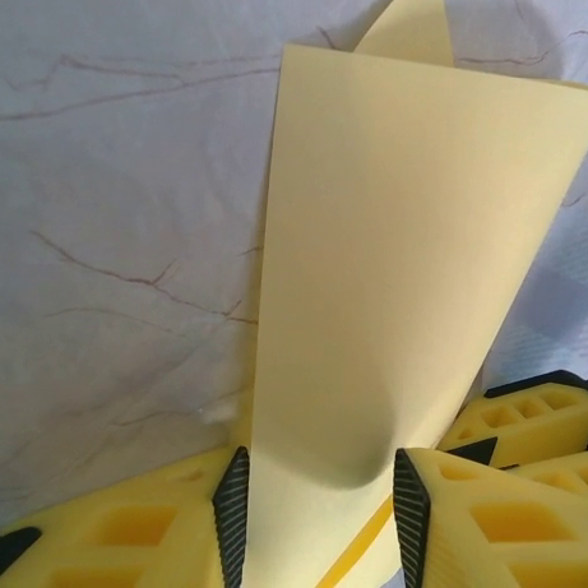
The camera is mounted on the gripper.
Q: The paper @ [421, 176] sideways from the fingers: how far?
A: right by 1.8 cm
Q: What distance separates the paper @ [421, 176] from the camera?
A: 8.7 cm
